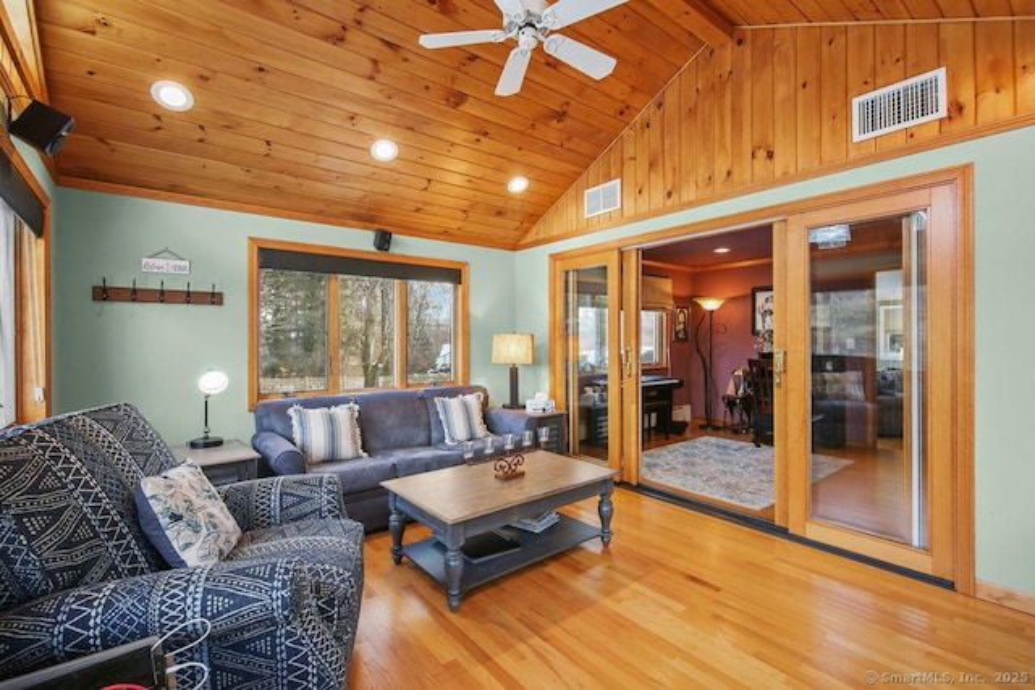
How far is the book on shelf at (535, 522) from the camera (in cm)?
294.7
